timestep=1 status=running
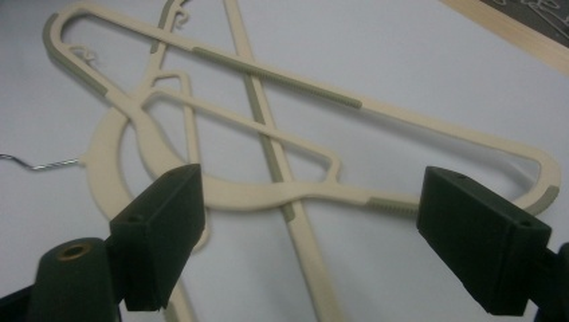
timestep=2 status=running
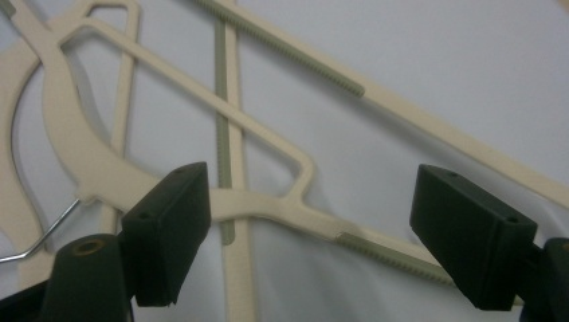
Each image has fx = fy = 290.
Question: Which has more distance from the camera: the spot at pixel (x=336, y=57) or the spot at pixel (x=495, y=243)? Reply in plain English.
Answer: The spot at pixel (x=336, y=57), it's more distant.

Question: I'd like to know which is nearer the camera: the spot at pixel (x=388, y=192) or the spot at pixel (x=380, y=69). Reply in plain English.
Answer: Going with the spot at pixel (x=388, y=192).

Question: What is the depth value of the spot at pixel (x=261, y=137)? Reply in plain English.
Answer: Estimated at 155mm.

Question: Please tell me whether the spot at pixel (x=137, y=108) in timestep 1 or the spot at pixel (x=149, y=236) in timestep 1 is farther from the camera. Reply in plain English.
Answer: The spot at pixel (x=137, y=108) in timestep 1, I'd say.

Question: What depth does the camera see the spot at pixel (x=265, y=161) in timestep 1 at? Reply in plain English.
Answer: Around 203mm.

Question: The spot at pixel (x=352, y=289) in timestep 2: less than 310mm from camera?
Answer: Yes.

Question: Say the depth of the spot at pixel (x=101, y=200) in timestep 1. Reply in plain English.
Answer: 178mm from the camera.

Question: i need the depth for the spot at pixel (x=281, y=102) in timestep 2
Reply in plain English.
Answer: Maybe 165mm.

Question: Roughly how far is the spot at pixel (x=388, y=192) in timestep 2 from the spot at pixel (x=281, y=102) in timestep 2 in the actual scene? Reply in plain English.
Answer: Looks like 76mm.

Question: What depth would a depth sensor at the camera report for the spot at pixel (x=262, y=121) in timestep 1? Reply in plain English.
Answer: The spot at pixel (x=262, y=121) in timestep 1 sits about 221mm away.

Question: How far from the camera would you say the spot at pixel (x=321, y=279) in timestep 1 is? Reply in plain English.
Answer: Around 161mm.

